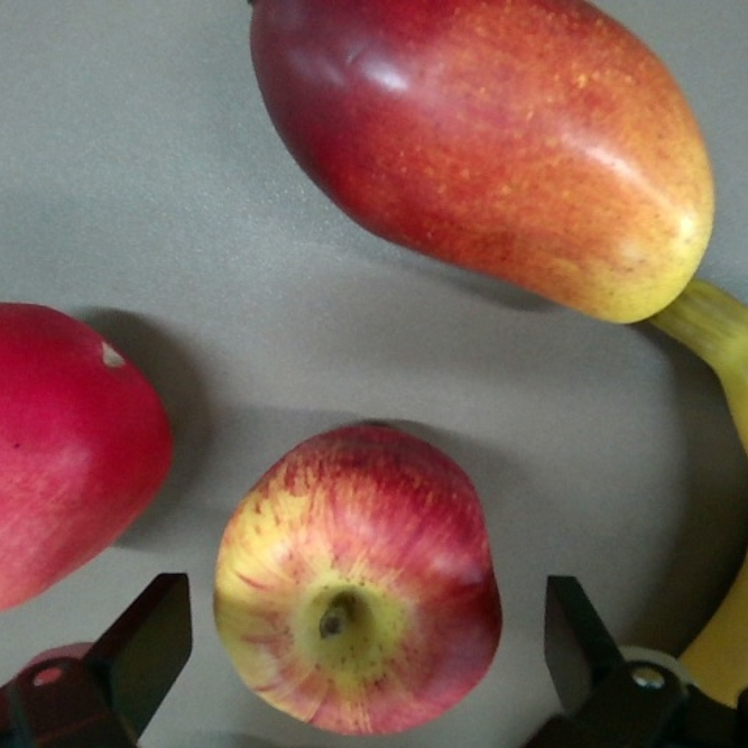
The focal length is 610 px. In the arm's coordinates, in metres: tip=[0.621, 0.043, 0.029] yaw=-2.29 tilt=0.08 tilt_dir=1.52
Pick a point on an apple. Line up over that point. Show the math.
Apple: pixel (357, 600)
Where the gripper would land: (367, 609)
Error right in the picture ~ 0.001 m
Error up in the picture ~ 0.016 m
Picture right, in the arm's axes = (cos(yaw), sin(yaw)) = (cos(-2.29), sin(-2.29)) = (-0.659, -0.752)
Picture up, in the arm's axes = (-sin(yaw), cos(yaw)) = (0.752, -0.659)
Move = error right * picture right + error up * picture up = 0.001 * (-0.659, -0.752) + 0.016 * (0.752, -0.659) = (0.011, -0.011) m
Target = tip + move = (0.621, 0.043) + (0.011, -0.011) = (0.632, 0.032) m
Distance to move = sqrt(0.011**2 + (-0.011)**2) = 0.016 m
Lined up to begin with (within 0.02 m)? 0.016 < 0.02, so yes
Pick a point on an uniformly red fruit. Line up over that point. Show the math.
Uniformly red fruit: pixel (19, 452)
Where the gripper would land: (367, 609)
Error right in the picture ~ -0.073 m
Error up in the picture ~ 0.052 m
Picture right, in the arm's axes = (cos(yaw), sin(yaw)) = (cos(-2.29), sin(-2.29)) = (-0.659, -0.752)
Picture up, in the arm's axes = (-sin(yaw), cos(yaw)) = (0.752, -0.659)
Move = error right * picture right + error up * picture up = -0.073 * (-0.659, -0.752) + 0.052 * (0.752, -0.659) = (0.087, 0.021) m
Target = tip + move = (0.621, 0.043) + (0.087, 0.021) = (0.708, 0.064) m
Distance to move = sqrt(0.087**2 + 0.021**2) = 0.089 m
Lined up to begin with (within 0.02 m)? 0.089 >= 0.02, so no
